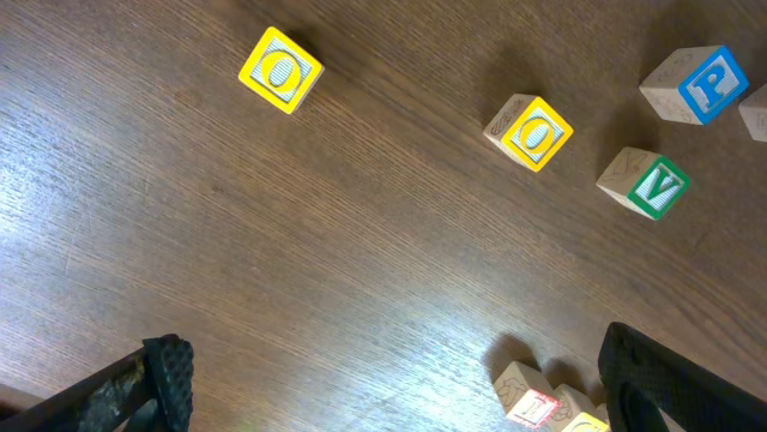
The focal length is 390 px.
Q1. From the camera's view, which side of the partly cropped yellow block at (281, 72) faces away from the cube at (696, 83), right or left, so a sideways reach there won't hit the cube at (696, 83)?
A1. Left

Q2. Sideways bump of the partly cropped yellow block at (281, 72) with the gripper: leading edge is left or right, camera view?
A2. Left

